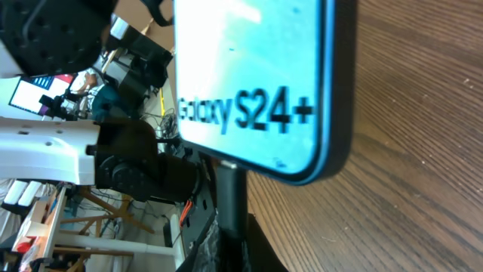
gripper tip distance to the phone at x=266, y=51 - 7 cm
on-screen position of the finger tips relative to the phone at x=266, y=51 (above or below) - below
